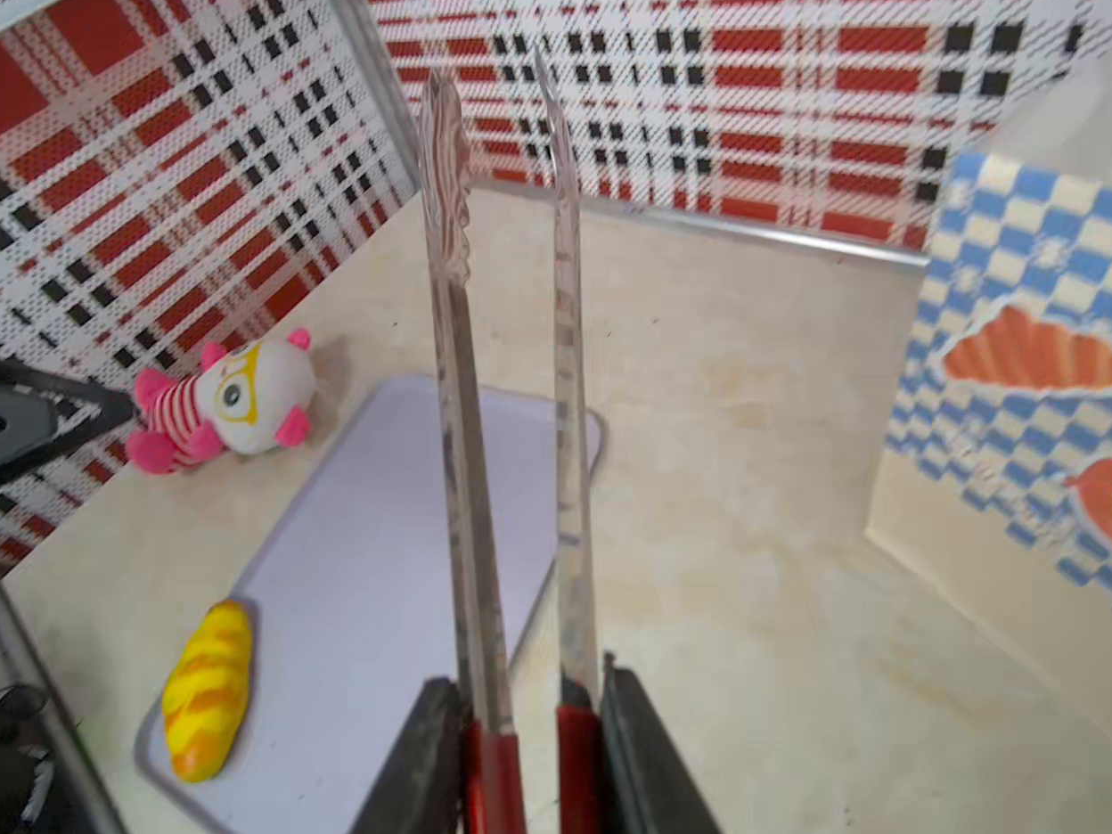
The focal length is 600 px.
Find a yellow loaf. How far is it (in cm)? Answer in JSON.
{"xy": [207, 693], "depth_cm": 44.0}
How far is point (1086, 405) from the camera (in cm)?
23.2
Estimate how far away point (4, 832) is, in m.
0.429
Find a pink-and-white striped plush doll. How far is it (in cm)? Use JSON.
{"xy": [236, 407], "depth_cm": 59.1}
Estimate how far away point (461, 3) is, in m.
0.713
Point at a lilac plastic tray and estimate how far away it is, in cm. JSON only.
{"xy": [343, 585], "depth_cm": 50.6}
